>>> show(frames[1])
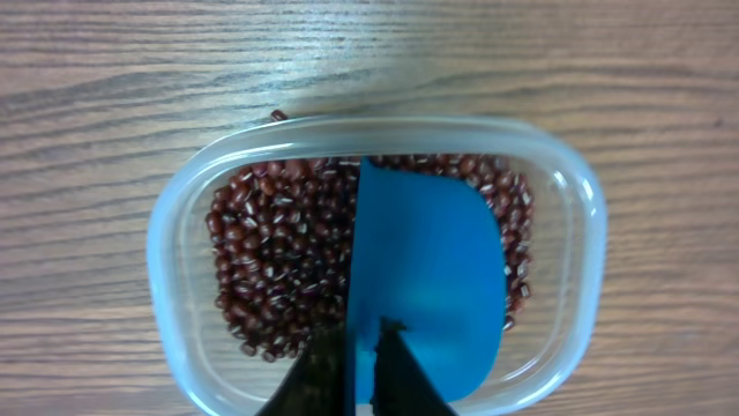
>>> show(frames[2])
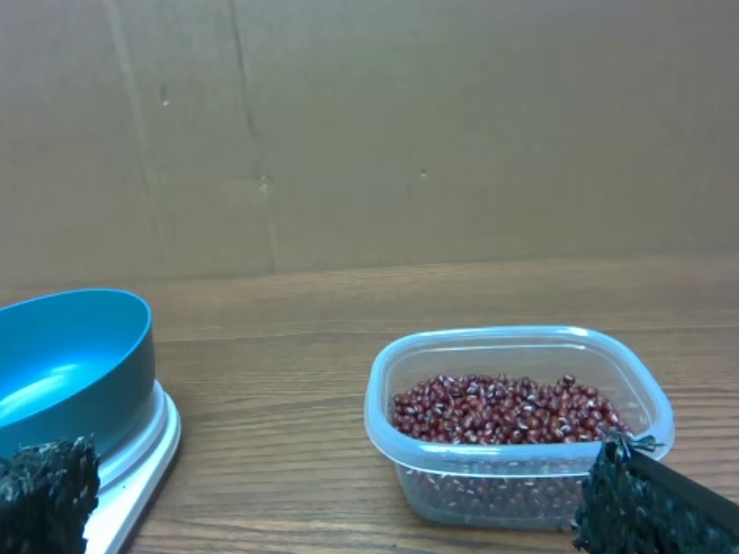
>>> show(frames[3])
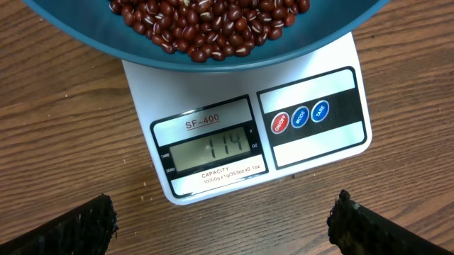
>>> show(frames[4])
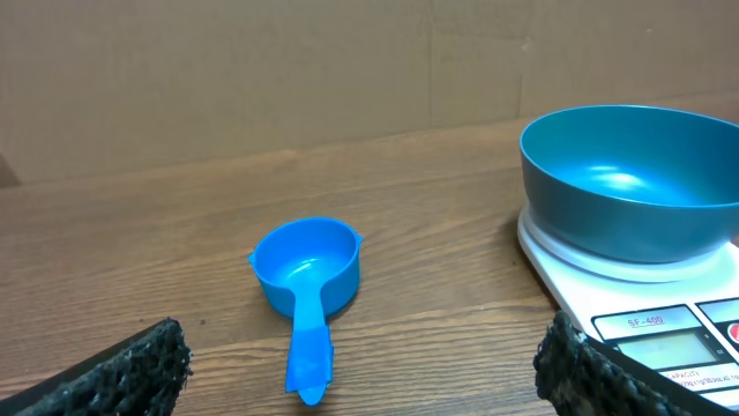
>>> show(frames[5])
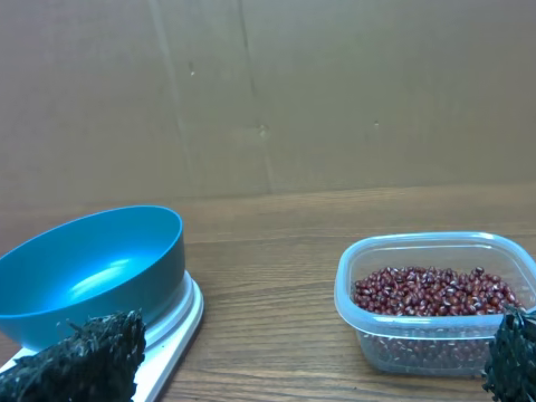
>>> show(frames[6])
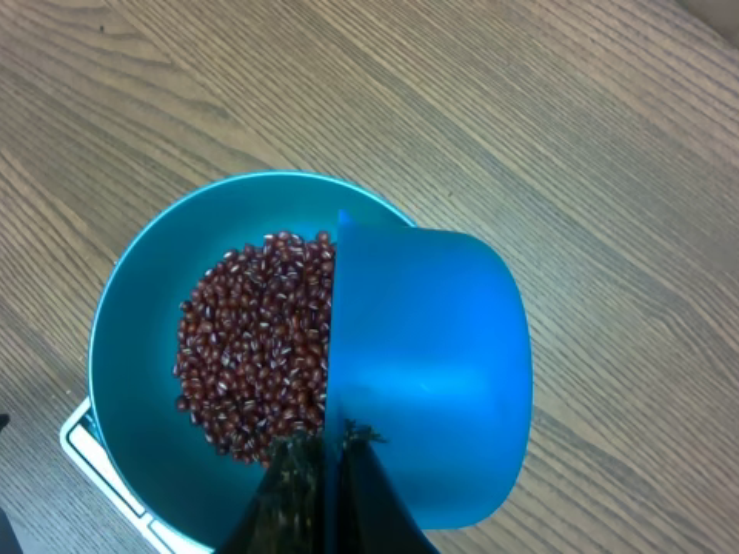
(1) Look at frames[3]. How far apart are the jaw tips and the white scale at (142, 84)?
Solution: Approx. 9.9 cm.
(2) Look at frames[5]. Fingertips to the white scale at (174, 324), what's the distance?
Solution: Approx. 28.4 cm.
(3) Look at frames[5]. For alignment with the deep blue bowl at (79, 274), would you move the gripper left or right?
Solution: Left.
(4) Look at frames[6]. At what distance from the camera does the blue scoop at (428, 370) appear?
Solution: Approx. 9.4 cm.
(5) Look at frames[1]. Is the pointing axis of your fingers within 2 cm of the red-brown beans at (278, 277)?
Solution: Nope.
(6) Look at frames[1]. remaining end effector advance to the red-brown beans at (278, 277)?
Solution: Approx. 5.7 cm.
